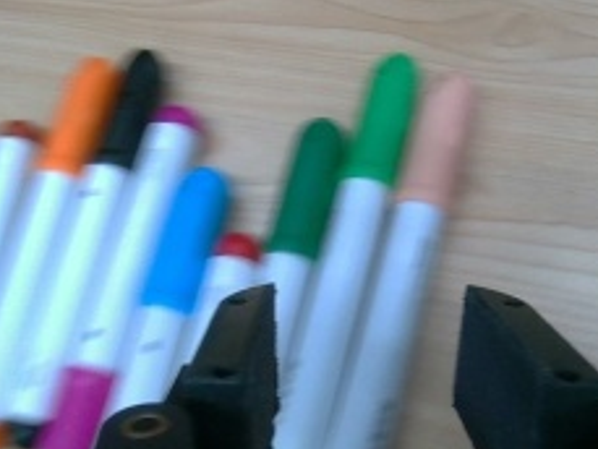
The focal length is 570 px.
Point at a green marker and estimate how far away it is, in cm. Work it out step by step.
Pixel: (314, 374)
Edge pixels: (319, 269), (364, 282)
Apparent span = √((364 - 319)² + (282 - 269)²) = 47 px
True span ≈ 1.3 cm
Depth = focal length · true span / apparent span = 570 · 1.3 / 47 = 15.8 cm
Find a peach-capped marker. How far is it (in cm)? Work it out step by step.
Pixel: (369, 403)
Edge pixels: (371, 297), (422, 309)
Apparent span = √((422 - 371)² + (309 - 297)²) = 52 px
True span ≈ 1.4 cm
Depth = focal length · true span / apparent span = 570 · 1.4 / 52 = 15.3 cm
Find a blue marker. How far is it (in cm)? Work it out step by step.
Pixel: (199, 207)
Edge pixels: (143, 286), (193, 302)
Apparent span = √((193 - 143)² + (302 - 286)²) = 52 px
True span ≈ 1.5 cm
Depth = focal length · true span / apparent span = 570 · 1.5 / 52 = 16.4 cm
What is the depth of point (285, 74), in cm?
19.7
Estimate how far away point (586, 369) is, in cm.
7.6
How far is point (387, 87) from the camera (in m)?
0.170
